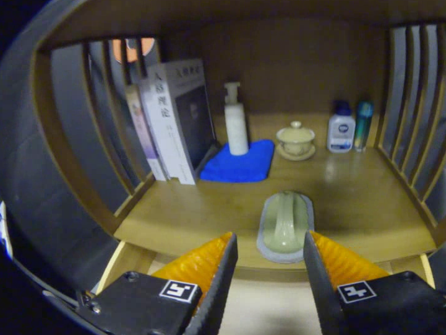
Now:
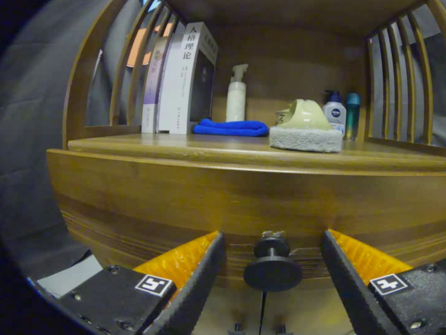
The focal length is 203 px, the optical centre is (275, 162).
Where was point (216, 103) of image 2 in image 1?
[217, 122]
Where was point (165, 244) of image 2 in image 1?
hidden
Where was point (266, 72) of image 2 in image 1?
[264, 80]
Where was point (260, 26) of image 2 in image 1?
[245, 20]
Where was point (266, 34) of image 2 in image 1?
[255, 31]
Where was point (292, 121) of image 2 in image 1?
[273, 241]
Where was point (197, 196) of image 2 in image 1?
hidden
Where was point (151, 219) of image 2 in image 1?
hidden
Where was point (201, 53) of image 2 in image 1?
[180, 98]
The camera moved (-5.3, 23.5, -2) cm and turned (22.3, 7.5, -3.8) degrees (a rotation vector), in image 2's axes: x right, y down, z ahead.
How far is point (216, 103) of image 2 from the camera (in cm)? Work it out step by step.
In image 1: (217, 122)
Lens distortion: too large to triangulate
Estimated depth ≈ 49.0 cm
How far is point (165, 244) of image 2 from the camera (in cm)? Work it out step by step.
In image 1: hidden, so can't triangulate
Estimated depth ≈ 15.9 cm
